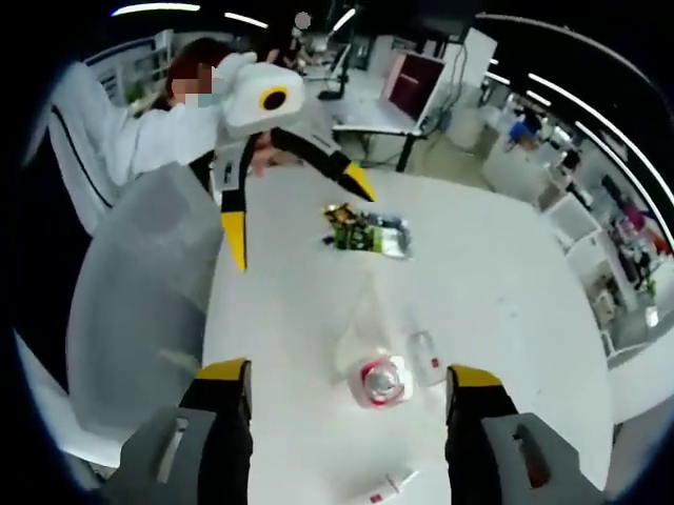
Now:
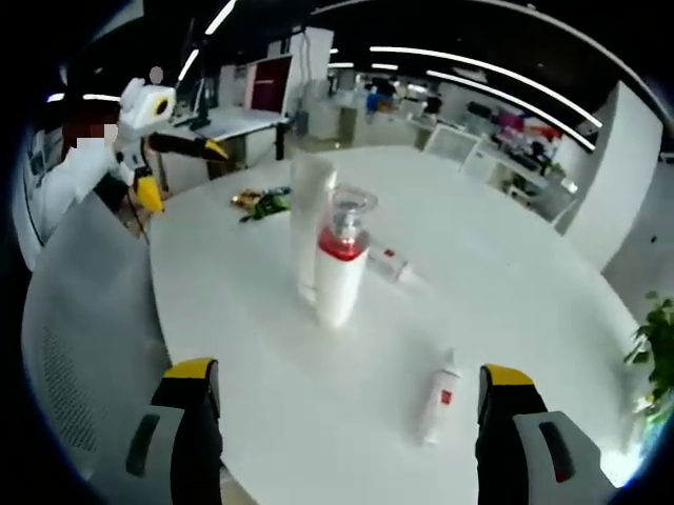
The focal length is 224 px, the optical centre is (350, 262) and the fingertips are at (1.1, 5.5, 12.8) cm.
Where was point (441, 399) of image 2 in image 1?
[369, 499]
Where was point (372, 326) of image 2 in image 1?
[374, 420]
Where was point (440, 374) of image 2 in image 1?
[386, 482]
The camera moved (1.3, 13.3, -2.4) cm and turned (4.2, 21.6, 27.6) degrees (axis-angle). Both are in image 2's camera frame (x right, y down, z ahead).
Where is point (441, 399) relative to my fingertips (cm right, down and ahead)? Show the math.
Match in image 1: (369, 499)
Lens distortion: too large to triangulate
Estimated depth ≈ 18.5 cm
Right of the camera ≈ 9.3 cm
Down from the camera ≈ 14.0 cm
Offset = (right, down, depth) - fingertips = (9.3, 14.0, 18.5) - (1.1, 5.5, 12.8) = (8.2, 8.5, 5.7) cm
Between the fingers? no
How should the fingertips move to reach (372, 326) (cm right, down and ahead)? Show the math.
Match in image 1: (374, 420)
Lens distortion: too large to triangulate
Estimated depth ≈ 27.3 cm
Right of the camera ≈ 2.7 cm
Down from the camera ≈ 8.0 cm
Offset = (right, down, depth) - fingertips = (2.7, 8.0, 27.3) - (1.1, 5.5, 12.8) = (1.6, 2.5, 14.5) cm
Between the fingers? no
